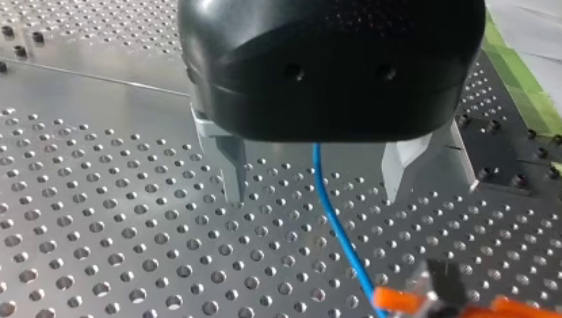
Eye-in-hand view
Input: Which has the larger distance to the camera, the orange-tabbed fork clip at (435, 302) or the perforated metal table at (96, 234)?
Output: Probably the perforated metal table.
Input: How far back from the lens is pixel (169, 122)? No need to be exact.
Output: Around 0.34 m.
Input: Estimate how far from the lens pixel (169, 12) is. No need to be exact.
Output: Approximately 0.50 m.
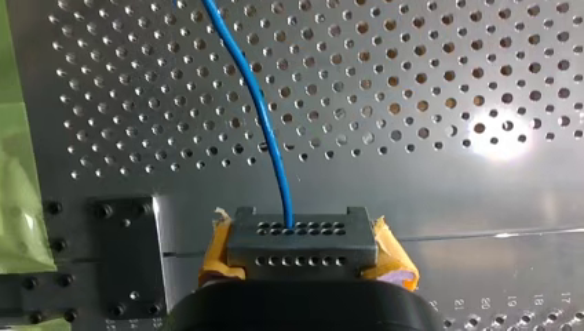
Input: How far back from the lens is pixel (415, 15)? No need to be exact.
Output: Around 0.30 m.
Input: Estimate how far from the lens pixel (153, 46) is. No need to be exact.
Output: Approximately 0.31 m.
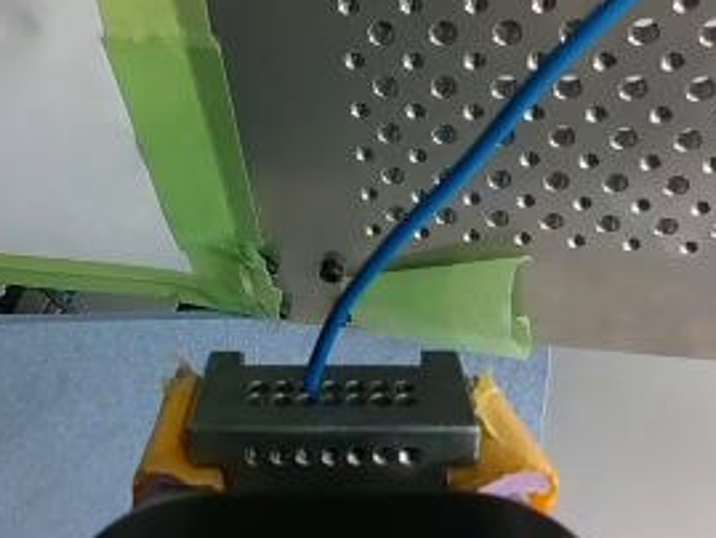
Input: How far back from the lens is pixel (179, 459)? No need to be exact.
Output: Around 0.11 m.
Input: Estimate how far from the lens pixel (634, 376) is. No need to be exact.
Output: Approximately 0.54 m.
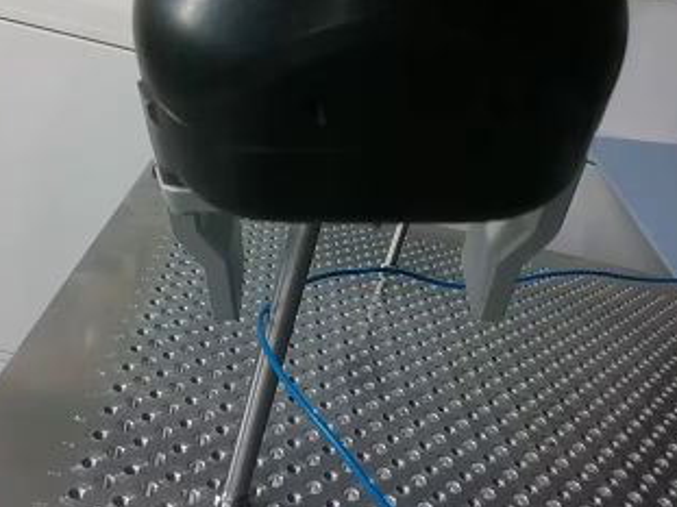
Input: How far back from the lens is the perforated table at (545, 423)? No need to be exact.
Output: Around 0.45 m.
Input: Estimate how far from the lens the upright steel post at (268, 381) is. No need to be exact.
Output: Approximately 0.28 m.
